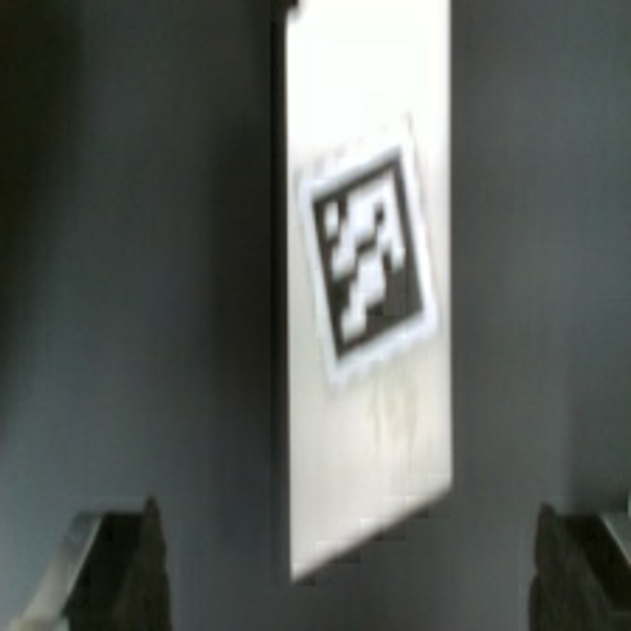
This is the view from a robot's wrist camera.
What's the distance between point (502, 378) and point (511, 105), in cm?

4.5 centimetres

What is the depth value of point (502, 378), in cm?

13.2 centimetres

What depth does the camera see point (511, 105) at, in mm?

131 millimetres

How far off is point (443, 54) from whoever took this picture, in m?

0.094 metres

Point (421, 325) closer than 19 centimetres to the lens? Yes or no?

yes

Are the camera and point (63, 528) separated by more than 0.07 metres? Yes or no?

yes

